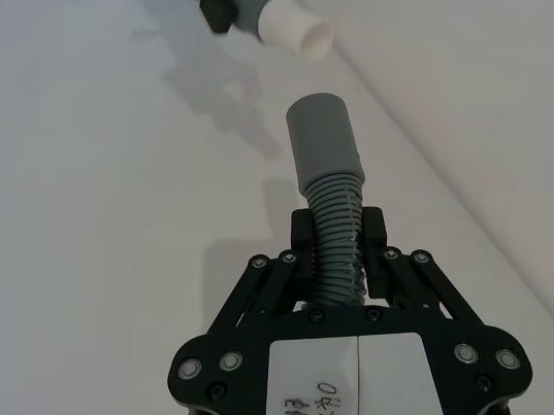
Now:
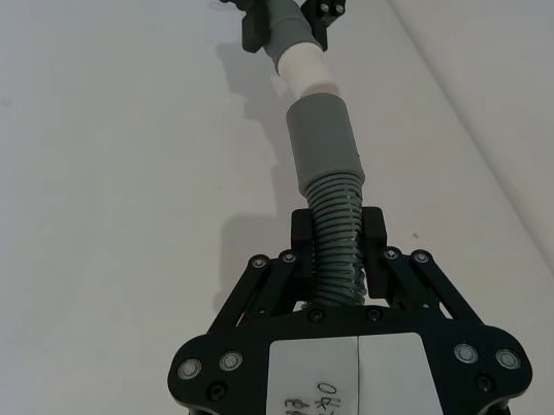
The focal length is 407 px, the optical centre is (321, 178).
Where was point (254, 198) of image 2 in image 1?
[159, 268]
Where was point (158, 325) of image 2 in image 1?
out of view
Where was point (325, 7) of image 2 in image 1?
moved
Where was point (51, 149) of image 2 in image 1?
out of view
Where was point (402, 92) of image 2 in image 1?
hidden
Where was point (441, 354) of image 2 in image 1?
on the gripper
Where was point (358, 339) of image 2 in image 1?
on the gripper
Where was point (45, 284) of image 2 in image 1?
out of view
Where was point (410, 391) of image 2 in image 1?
on the gripper
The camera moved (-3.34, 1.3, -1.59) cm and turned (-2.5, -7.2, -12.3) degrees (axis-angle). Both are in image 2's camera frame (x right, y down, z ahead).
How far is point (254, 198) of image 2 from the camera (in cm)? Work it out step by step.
Same point in image 1: (159, 268)
Lens distortion: small
With the camera's turn undone = (159, 268) rotated by (2.5, 7.2, 12.3) degrees = (204, 217)
Parallax in x = 204 - 254 = -50 px
Pixels from centre = 204 - 321 = -117 px
Depth = (focal length * move right - pixels from centre * move ahead) / parallax = (407 * (-3.34) - (-117) * (-1.59)) / (-50) = (-1359.38 - 186.03) / (-50) = -1545.41 / (-50) = 30.9 cm
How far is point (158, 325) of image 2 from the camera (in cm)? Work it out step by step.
Same point in image 1: out of view, so can't triangulate
Depth by eye ~ 23.4 cm
